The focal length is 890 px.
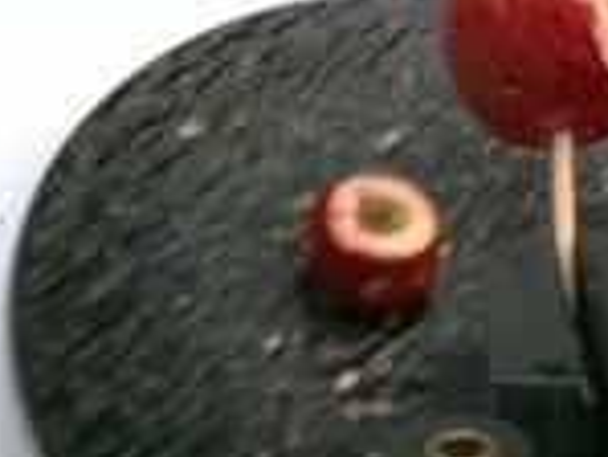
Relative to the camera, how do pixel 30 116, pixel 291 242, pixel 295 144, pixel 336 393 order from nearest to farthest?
pixel 336 393, pixel 291 242, pixel 295 144, pixel 30 116

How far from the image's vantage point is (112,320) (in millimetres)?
188

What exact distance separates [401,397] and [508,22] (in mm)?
117

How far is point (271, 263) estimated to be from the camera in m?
0.209

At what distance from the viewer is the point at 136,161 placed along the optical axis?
0.219 metres

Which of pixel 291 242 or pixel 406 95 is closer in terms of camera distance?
pixel 291 242

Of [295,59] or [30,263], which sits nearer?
[30,263]

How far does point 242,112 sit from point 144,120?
1.00 inches

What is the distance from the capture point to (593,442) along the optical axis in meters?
0.074

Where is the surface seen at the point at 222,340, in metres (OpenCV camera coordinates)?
(-0.016, 0.024, 0.192)

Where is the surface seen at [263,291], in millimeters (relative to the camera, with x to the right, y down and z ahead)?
(-8, 14, 204)

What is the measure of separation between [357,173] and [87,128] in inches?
2.55

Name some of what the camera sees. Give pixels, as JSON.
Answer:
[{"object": "skewer", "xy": [561, 185]}]

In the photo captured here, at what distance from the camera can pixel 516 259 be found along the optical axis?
9.1cm

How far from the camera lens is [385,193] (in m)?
0.202

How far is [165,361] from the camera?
185 mm

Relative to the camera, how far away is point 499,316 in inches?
3.23

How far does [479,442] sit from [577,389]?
1.0cm
